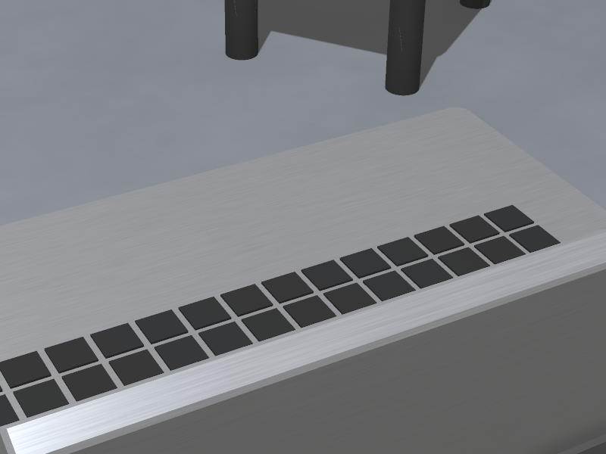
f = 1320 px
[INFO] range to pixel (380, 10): 81.6 centimeters
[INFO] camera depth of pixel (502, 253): 57.2 centimeters
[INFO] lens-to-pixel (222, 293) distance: 54.4 centimeters
